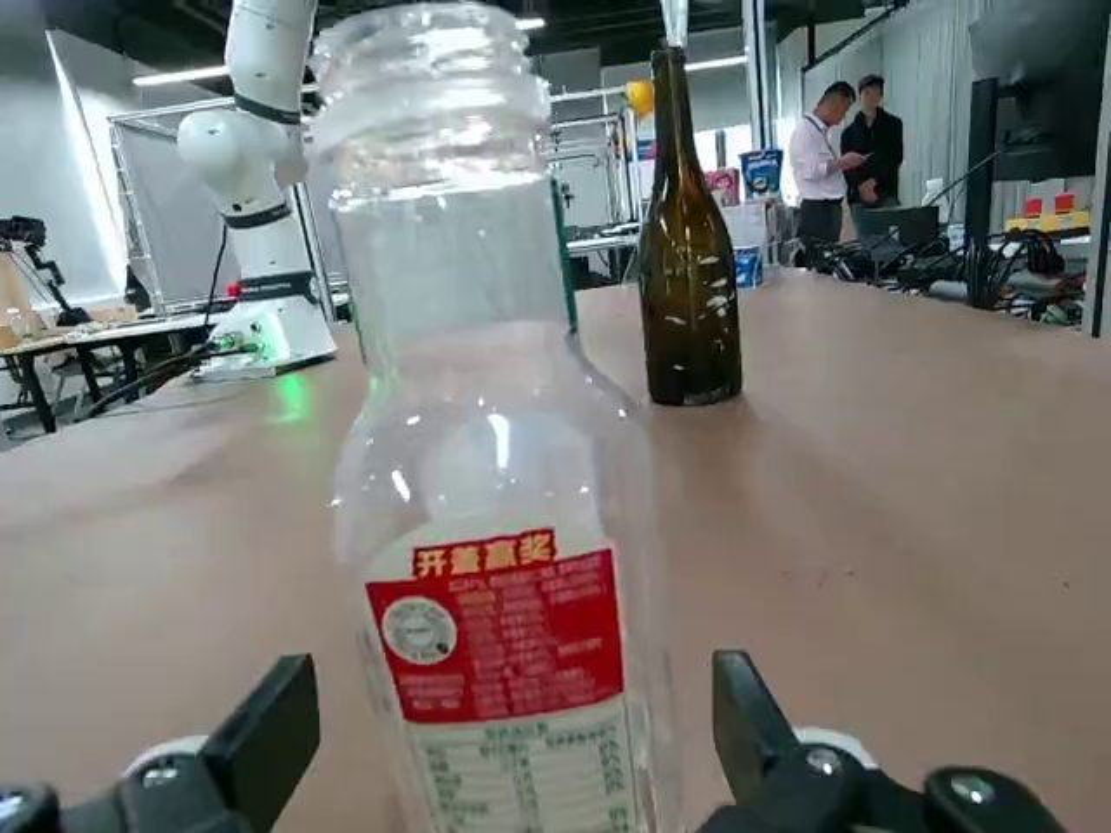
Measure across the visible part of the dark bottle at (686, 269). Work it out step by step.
True span: about 29.1 cm
Endpoints: (673, 47), (695, 404)
Apparent span = sqrt((695 - 673)^2 + (404 - 47)^2) = 358 px
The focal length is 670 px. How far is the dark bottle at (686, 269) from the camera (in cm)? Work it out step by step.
Distance from the camera = focal length * true span / apparent span = 670 * 29.1 / 358 = 54.5 cm
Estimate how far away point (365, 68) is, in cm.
10.3
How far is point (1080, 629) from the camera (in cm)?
24.8
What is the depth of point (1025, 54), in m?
1.115
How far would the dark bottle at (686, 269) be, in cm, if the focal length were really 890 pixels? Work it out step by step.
Distance from the camera = focal length * true span / apparent span = 890 * 29.1 / 358 = 72.3 cm
